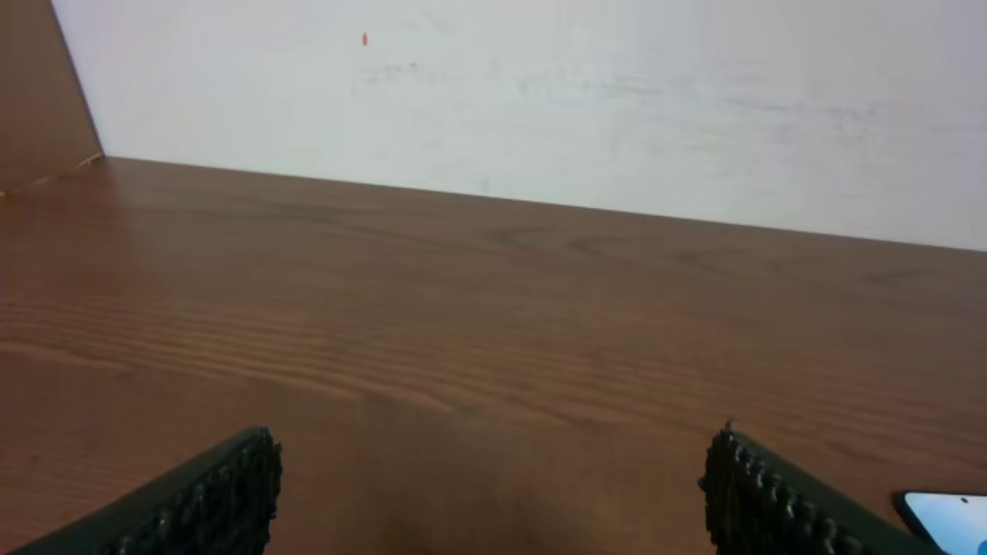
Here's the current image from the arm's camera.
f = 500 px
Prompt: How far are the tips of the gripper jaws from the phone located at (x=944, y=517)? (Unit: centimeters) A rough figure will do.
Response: About 32 cm.

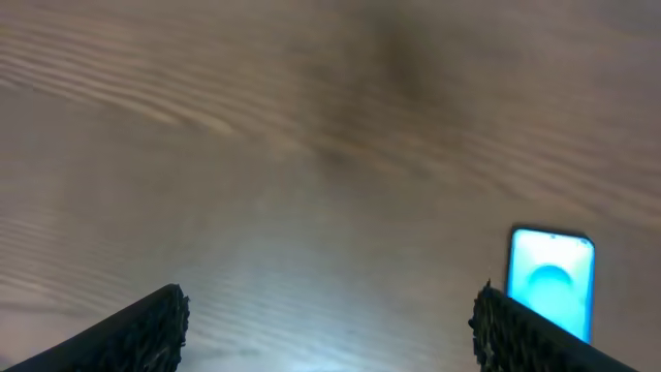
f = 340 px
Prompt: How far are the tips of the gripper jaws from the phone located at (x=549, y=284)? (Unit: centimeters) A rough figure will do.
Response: About 28 cm.

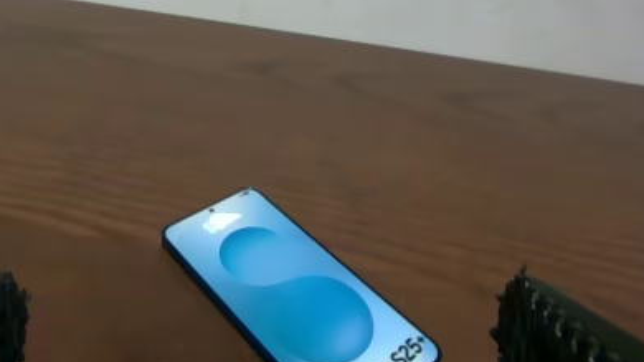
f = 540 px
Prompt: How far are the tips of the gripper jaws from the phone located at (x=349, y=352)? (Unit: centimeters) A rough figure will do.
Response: About 19 cm.

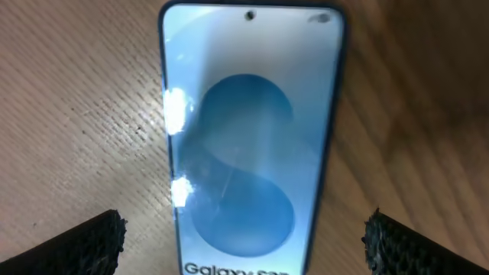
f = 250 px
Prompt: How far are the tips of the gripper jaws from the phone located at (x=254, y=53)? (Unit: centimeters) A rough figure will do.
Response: About 7 cm.

